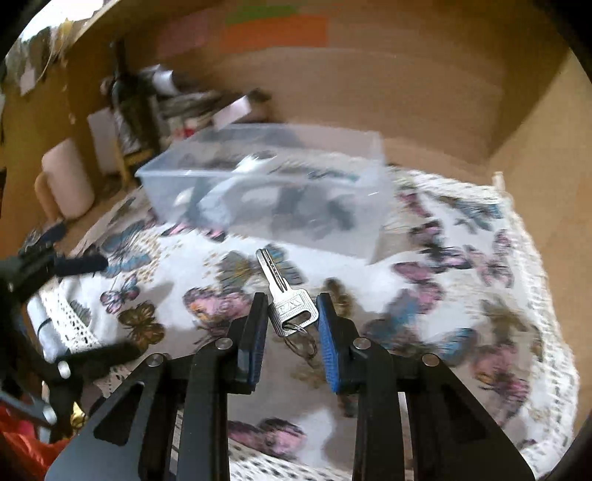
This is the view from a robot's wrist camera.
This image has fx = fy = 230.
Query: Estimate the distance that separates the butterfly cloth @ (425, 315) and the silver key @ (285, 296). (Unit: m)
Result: 0.124 m
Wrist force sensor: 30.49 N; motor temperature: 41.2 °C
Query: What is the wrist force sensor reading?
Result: 30.49 N
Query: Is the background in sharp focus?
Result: No, it is somewhat blurry.
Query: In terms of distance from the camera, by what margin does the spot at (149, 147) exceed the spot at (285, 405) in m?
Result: 0.195 m
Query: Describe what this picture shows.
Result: A silver key is held between two dark gripper fingers above a white cloth printed with butterflies, with a clear plastic container behind it.
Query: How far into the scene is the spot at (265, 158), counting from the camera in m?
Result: 0.283 m
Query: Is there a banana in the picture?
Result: No, there is no banana in view.
